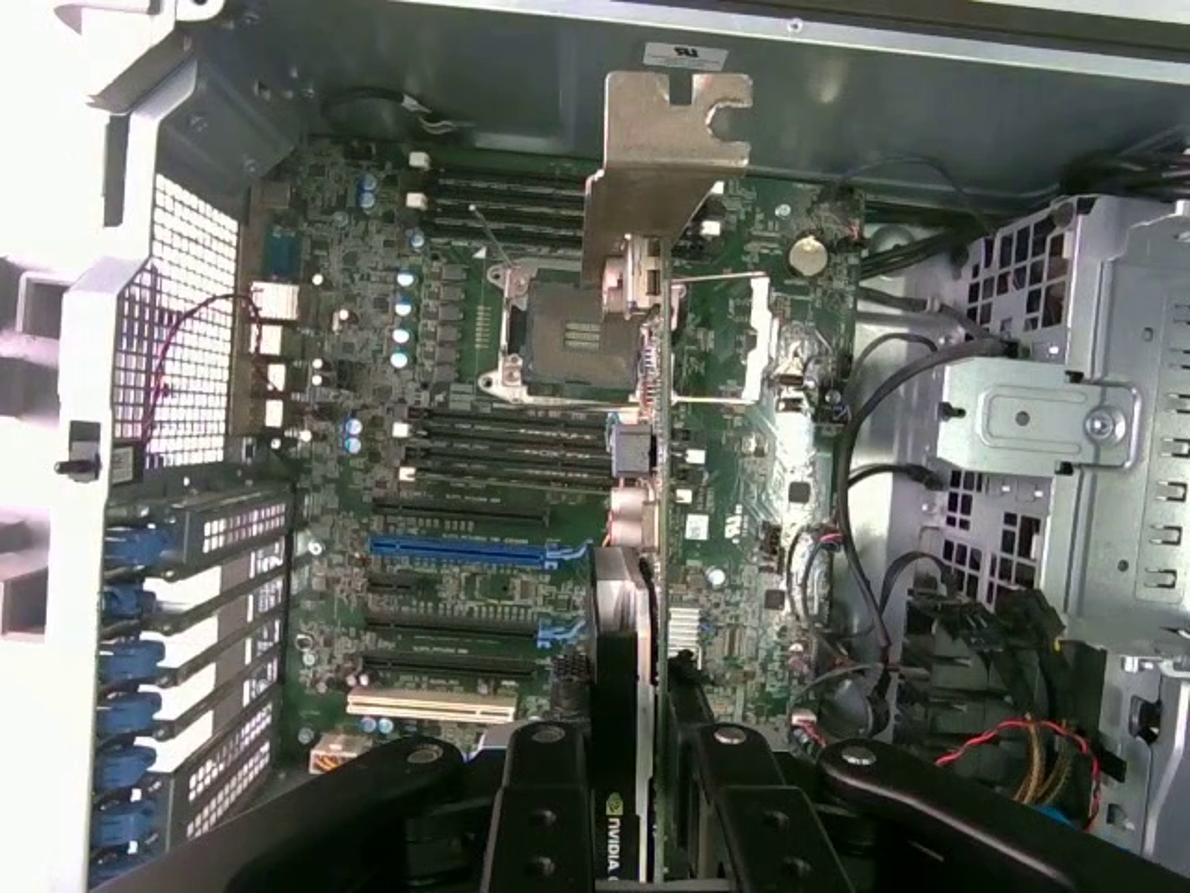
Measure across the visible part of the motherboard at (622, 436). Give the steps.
Actual span ~ 28.8 cm
Edge pixels: (290, 456), (841, 423)
Span in pixels = sqrt((841 - 290)**2 + (456 - 423)**2) = 552 px
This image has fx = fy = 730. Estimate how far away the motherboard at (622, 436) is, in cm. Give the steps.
Distance from the camera = focal length * actual span / span in pixels = 730 * 28.8 / 552 = 38.1 cm
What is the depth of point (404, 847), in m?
0.093
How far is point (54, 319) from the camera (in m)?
0.359
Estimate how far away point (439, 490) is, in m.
0.380
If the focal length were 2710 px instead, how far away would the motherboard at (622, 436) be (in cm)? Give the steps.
Distance from the camera = focal length * actual span / span in pixels = 2710 * 28.8 / 552 = 141.4 cm
